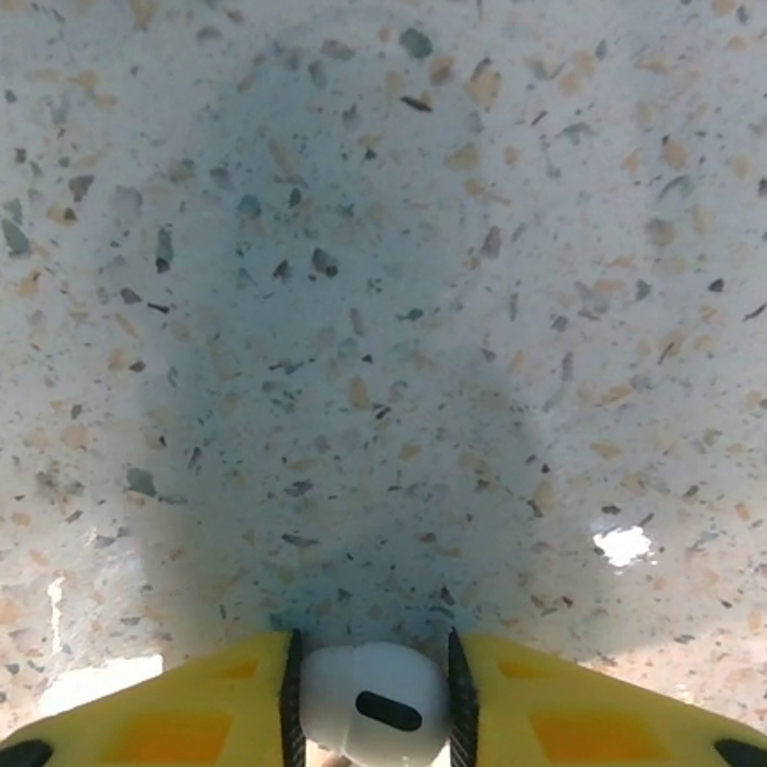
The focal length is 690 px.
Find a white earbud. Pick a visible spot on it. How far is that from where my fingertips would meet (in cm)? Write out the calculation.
Where the fingertips would meet: at (378, 669), depth ≈ 9.3 cm
White earbud: at (372, 697), depth ≈ 8.3 cm
Ahead = object depth - fingertip depth = 8.3 - 9.3 = -1.0 cm
Right of the fingertips ≈ -0.1 cm
Down from the fingertips ≈ 0.0 cm
Distance = √(ahead² + right² + down²) = √((-1.0)² + (-0.1)² + 0.0²) = 1.0 cm
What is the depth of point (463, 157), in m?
0.07
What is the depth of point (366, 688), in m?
0.08
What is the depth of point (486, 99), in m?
0.07
